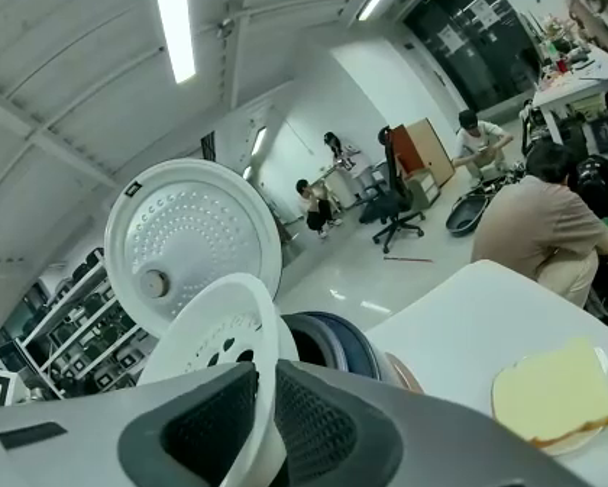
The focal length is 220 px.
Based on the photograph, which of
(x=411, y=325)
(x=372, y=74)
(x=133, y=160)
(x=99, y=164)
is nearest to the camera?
(x=411, y=325)

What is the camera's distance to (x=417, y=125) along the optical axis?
2.647 m

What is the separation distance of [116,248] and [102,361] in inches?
122.93

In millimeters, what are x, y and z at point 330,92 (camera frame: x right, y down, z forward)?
(455, -2214, 2913)

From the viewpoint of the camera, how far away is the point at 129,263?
0.264m

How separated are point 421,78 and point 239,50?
290.6 cm

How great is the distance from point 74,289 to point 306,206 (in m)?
3.259

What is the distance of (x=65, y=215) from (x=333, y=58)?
4223mm

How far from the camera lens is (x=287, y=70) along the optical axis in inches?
121.29

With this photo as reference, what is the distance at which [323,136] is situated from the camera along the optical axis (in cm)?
361.9

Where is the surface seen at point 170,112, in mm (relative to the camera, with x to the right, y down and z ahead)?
(-1604, -1677, 2189)

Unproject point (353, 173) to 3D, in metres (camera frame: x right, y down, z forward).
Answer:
(0.807, -1.111, 3.438)

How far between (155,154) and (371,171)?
10.120 feet

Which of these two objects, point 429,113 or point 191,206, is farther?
point 429,113

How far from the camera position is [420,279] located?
1.640m

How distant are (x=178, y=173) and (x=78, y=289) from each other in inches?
116.68

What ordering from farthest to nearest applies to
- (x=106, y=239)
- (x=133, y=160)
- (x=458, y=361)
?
(x=133, y=160)
(x=458, y=361)
(x=106, y=239)

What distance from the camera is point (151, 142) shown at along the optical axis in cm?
239.7

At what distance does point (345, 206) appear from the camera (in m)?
3.777

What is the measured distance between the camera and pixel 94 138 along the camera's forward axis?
1528 mm

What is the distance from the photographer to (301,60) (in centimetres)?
278.3

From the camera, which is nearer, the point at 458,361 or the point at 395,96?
the point at 458,361
